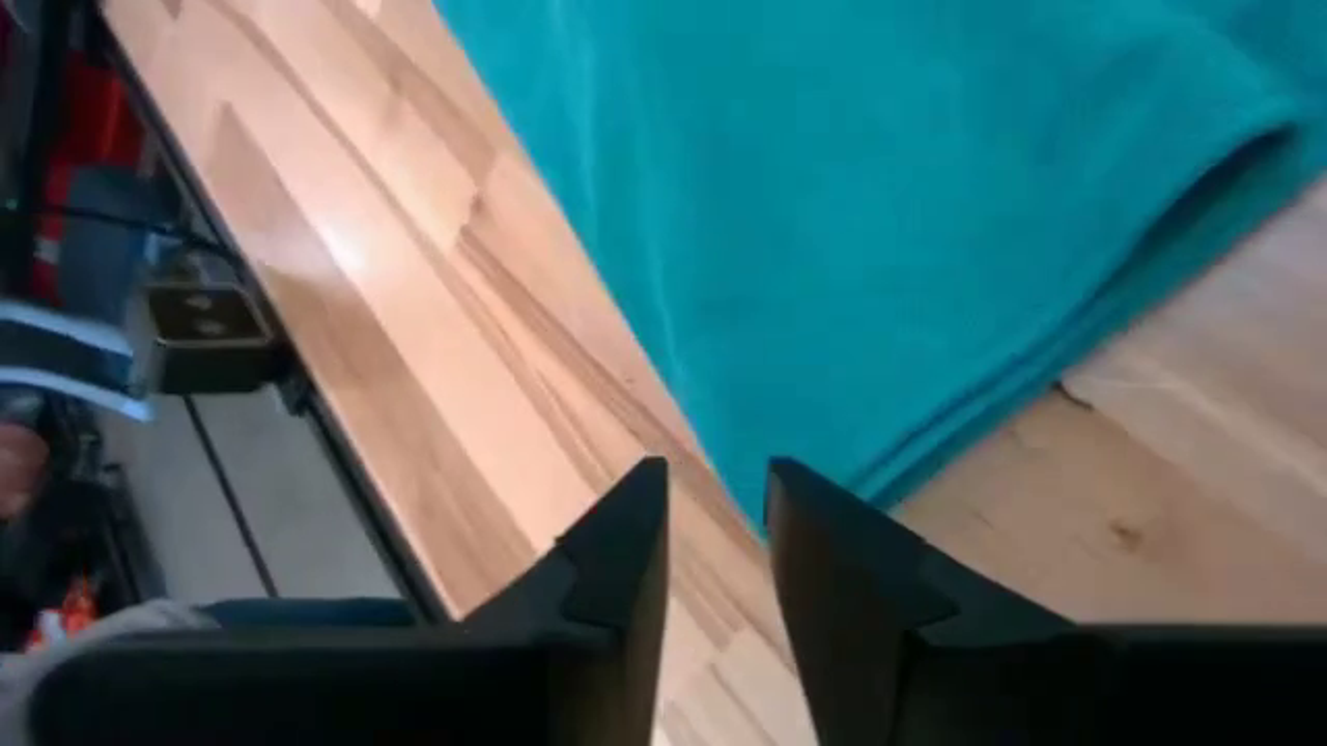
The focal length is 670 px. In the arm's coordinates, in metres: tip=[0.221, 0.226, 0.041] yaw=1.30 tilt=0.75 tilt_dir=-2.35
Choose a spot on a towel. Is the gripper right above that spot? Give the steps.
Towel: pixel (892, 189)
Going straight down, the gripper lands at: (850, 454)
Error right in the image: about 0.009 m
Error up in the image: about 0.057 m
Image right, in the arm's axes = (cos(yaw), sin(yaw)) = (cos(1.30), sin(1.30)) = (0.267, 0.964)
Image up, in the arm's axes = (-sin(yaw), cos(yaw)) = (-0.964, 0.267)
Move = error right * image right + error up * image up = 0.009 * (0.267, 0.964) + 0.057 * (-0.964, 0.267) = (-0.053, 0.024) m
Target = tip + move = (0.221, 0.226) + (-0.053, 0.024) = (0.168, 0.250) m
Length of the move = sqrt((-0.053)^2 + 0.024^2) = 0.058 m
Lined up (within 0.02 m)? 0.058 >= 0.02, so no
